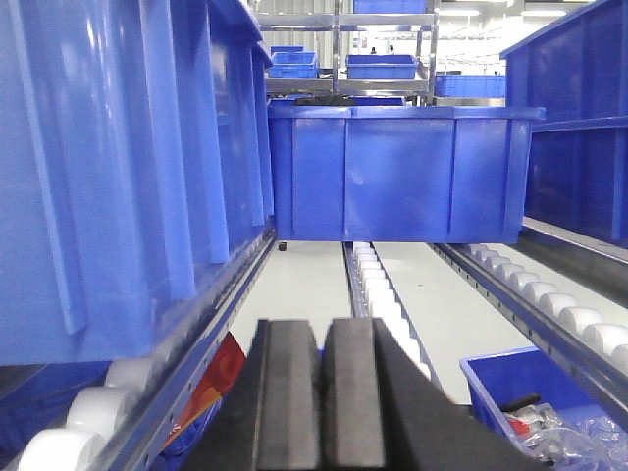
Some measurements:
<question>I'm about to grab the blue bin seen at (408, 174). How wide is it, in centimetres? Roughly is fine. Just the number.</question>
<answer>17</answer>
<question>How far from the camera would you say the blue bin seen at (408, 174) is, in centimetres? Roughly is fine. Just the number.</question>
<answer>62</answer>
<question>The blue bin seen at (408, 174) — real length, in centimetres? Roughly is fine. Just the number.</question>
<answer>31</answer>
